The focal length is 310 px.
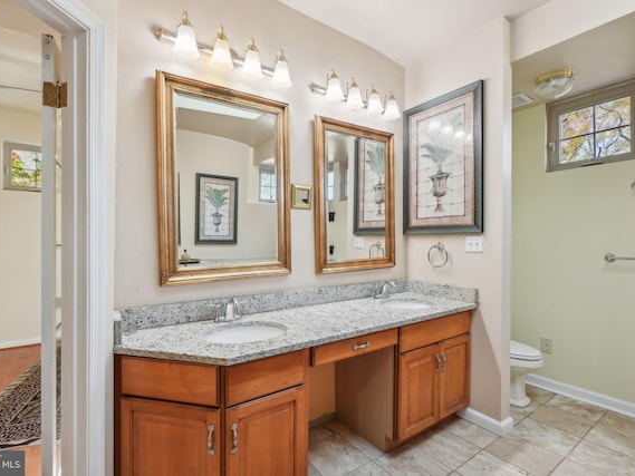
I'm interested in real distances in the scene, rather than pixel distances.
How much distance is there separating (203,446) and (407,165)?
85.5 inches

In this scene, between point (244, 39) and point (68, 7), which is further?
point (244, 39)

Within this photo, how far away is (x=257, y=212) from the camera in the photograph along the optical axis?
1.75m

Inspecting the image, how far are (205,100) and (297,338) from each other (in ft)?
4.14

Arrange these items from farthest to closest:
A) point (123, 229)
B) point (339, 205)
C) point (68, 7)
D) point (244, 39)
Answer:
point (339, 205) > point (244, 39) > point (123, 229) > point (68, 7)

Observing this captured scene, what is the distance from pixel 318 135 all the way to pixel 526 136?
1918 millimetres

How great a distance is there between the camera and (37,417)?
1951 mm

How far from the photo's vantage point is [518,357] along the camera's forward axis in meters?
2.23

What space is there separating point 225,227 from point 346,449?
144cm

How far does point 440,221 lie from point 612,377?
64.1 inches

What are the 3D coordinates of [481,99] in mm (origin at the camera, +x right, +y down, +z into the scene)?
(1029, -874, 2005)

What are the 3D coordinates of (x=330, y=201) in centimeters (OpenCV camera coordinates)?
(8, -24, 203)

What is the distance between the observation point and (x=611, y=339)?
2281 mm

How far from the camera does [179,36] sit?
1402 millimetres

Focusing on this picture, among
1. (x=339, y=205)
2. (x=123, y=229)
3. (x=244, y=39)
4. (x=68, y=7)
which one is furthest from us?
(x=339, y=205)

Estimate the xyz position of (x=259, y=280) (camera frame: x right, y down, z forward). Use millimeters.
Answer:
(-336, 242, 1753)

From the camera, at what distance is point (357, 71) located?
218 centimetres

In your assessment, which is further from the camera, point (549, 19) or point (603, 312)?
point (603, 312)

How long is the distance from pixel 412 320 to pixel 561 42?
1.76m

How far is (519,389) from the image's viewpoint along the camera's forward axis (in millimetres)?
2325

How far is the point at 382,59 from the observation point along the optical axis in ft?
7.63

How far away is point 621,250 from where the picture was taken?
7.33ft

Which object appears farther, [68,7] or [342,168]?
[342,168]
